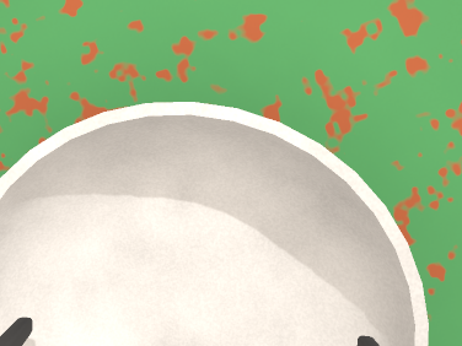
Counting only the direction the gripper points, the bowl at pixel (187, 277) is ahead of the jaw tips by 2.4 centimeters.
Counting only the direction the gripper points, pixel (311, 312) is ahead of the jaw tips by 2.0 centimeters.
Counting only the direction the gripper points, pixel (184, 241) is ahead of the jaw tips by 2.4 centimeters.
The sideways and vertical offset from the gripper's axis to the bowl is 0.2 centimeters to the left and 0.3 centimeters up.
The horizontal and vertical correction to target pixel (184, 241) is 0.3 centimeters to the left and 1.5 centimeters up.
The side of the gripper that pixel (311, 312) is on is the right.
